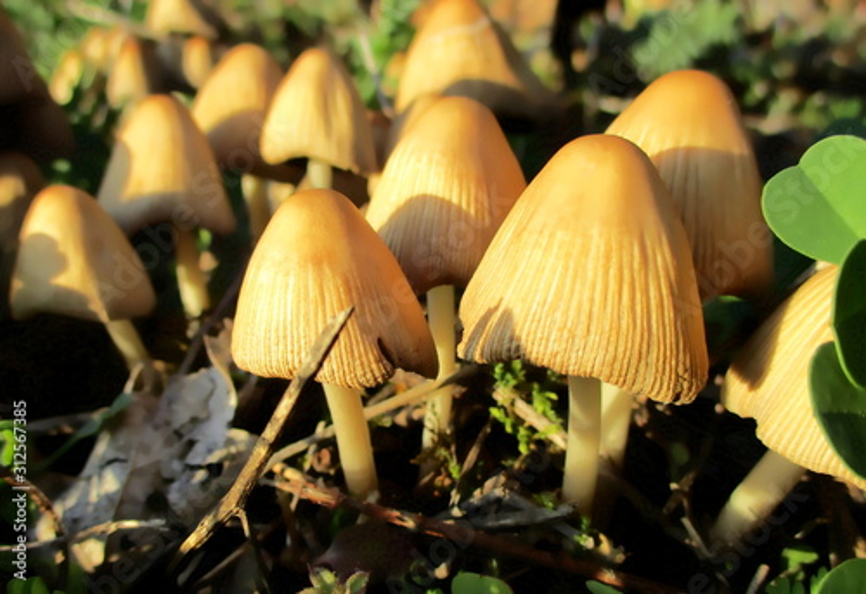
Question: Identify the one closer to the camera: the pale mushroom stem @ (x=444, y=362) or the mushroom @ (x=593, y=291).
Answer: the mushroom

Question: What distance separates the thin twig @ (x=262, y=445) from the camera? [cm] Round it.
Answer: 13 centimetres

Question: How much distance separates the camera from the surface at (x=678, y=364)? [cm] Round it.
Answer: 13 centimetres

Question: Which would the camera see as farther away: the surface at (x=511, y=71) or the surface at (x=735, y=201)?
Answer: the surface at (x=511, y=71)

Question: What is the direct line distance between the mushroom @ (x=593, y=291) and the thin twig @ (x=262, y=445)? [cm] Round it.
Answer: 4 centimetres

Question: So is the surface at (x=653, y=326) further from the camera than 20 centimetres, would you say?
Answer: no

